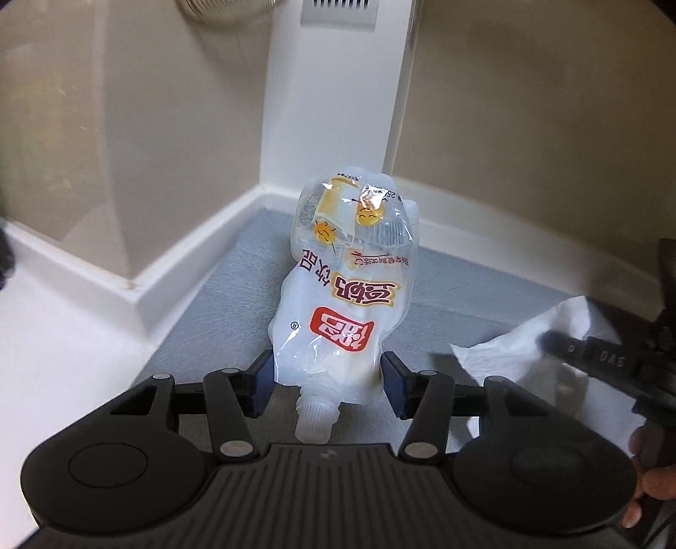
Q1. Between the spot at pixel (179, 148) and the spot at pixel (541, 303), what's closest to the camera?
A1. the spot at pixel (179, 148)

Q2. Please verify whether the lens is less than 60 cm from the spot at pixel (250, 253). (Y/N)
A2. Y

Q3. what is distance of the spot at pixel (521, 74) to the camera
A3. 33.0 cm

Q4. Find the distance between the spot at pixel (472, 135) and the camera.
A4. 41.0 cm

